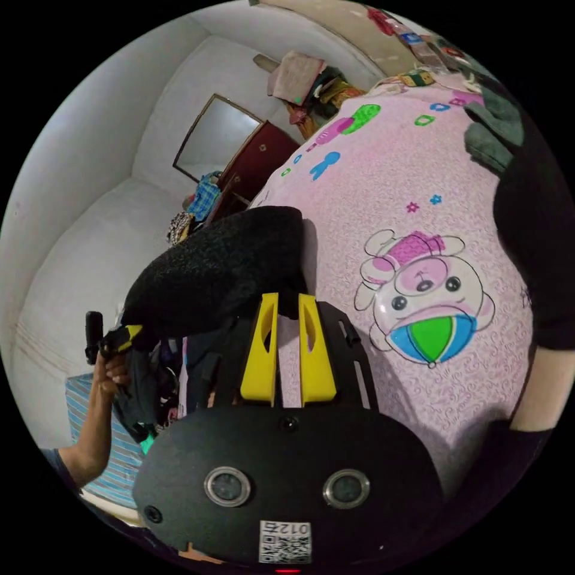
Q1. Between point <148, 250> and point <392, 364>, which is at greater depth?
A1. point <148, 250>

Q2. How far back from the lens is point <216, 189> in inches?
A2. 89.5

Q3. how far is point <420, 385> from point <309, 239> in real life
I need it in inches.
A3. 9.8

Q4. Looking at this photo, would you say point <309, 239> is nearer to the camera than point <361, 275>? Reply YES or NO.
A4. NO.

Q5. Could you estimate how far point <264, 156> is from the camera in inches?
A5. 79.5

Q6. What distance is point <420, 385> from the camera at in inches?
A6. 4.0

